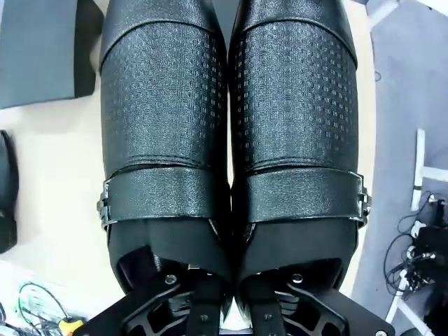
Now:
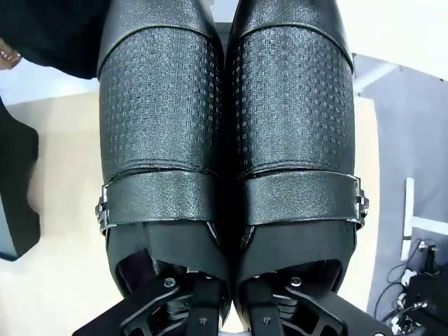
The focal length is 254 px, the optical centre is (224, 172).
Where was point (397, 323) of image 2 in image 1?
[406, 276]
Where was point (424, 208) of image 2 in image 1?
[436, 160]
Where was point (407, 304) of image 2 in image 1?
[415, 254]
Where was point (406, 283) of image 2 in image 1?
[415, 235]
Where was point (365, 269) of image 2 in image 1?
[367, 126]
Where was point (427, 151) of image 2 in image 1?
[438, 108]
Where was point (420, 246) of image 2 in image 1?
[430, 199]
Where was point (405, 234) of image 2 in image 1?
[416, 183]
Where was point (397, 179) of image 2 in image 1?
[408, 130]
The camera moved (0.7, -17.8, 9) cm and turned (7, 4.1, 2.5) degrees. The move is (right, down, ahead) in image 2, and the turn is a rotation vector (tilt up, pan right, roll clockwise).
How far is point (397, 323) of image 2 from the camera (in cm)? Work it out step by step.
Same point in image 1: (406, 276)
Lens distortion: too large to triangulate
Estimated depth ≈ 107.0 cm
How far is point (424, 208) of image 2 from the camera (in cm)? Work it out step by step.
Same point in image 1: (436, 160)
Lens distortion: too large to triangulate
Estimated depth ≈ 115.1 cm
